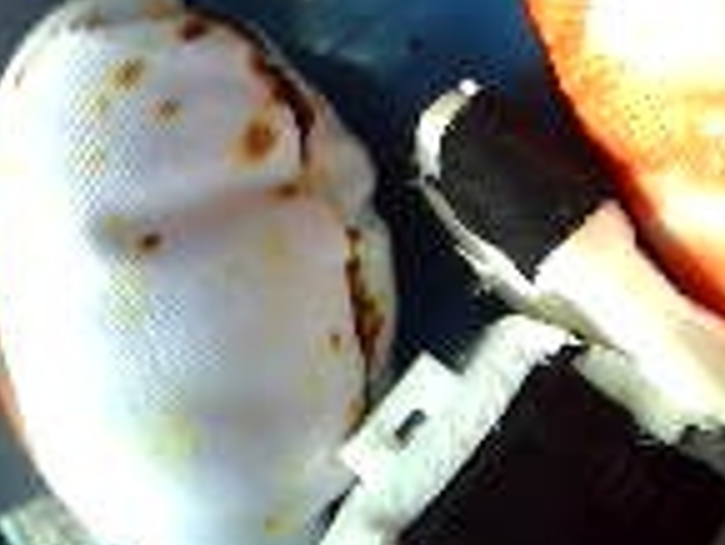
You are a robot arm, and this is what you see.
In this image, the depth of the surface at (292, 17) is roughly 7.6 centimetres.
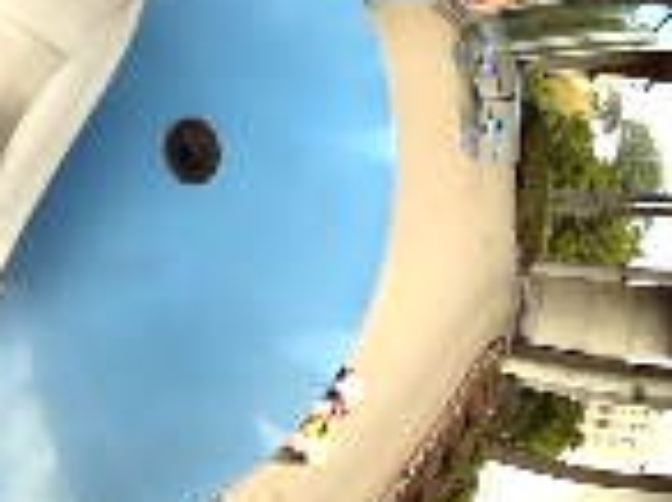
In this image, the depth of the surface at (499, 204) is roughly 623.0 centimetres.
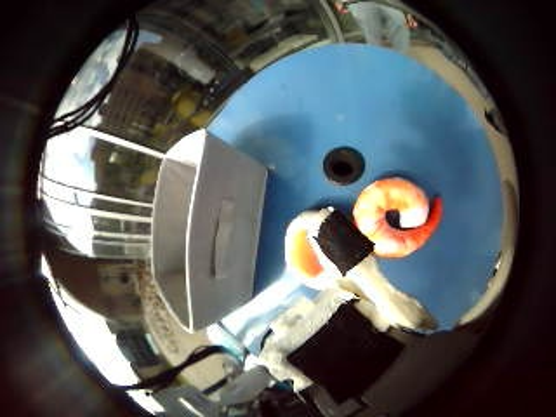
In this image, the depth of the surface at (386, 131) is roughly 17.5 centimetres.
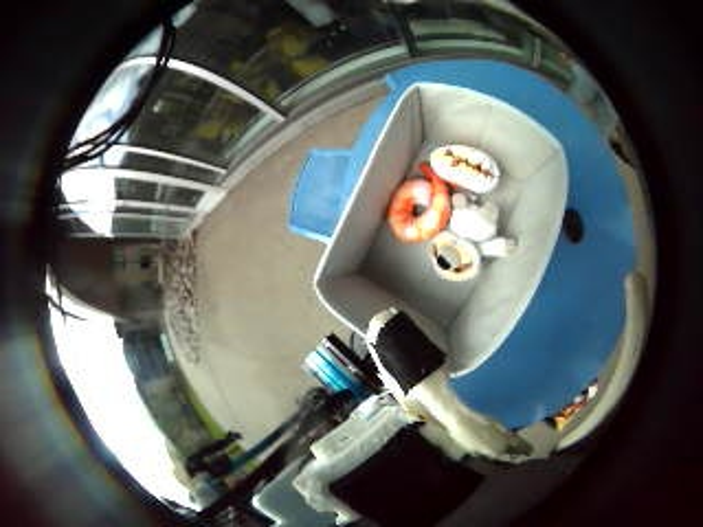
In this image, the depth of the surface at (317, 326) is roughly 139.4 centimetres.
